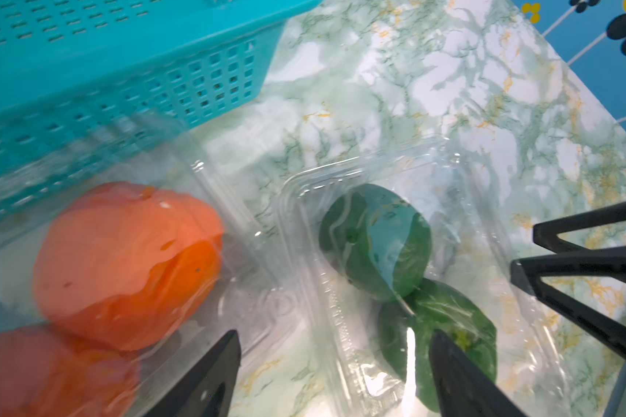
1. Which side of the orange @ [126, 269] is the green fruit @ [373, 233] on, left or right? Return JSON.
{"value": "right"}
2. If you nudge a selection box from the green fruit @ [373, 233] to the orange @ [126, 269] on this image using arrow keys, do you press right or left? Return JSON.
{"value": "left"}
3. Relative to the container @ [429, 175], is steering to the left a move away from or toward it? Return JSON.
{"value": "away from"}
